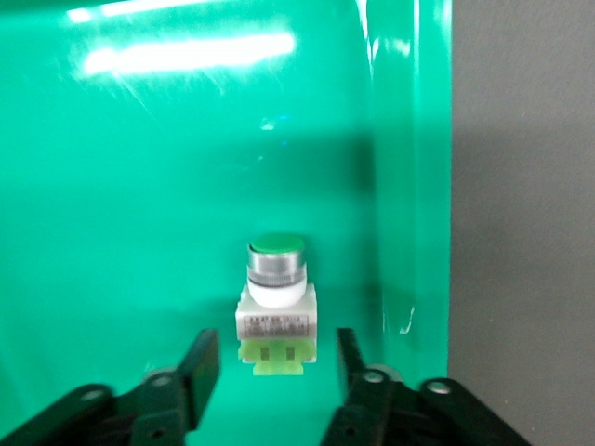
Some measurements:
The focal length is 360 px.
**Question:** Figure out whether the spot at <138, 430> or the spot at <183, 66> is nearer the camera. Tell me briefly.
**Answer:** Closer: the spot at <138, 430>

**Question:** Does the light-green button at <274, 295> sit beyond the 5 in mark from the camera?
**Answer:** yes

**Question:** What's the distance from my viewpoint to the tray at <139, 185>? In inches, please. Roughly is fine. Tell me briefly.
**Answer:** It's 7 in away.

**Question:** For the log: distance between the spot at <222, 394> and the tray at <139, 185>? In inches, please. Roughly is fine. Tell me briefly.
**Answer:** It comes to 5 in.

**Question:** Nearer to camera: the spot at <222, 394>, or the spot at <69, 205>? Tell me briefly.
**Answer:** The spot at <69, 205> sits closer.

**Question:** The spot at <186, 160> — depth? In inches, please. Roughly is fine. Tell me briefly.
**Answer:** Close to 7 in.

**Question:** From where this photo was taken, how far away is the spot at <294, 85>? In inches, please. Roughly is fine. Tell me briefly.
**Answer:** Roughly 6 in from the viewpoint.

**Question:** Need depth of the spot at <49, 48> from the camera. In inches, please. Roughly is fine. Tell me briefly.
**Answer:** It's 6 in away.

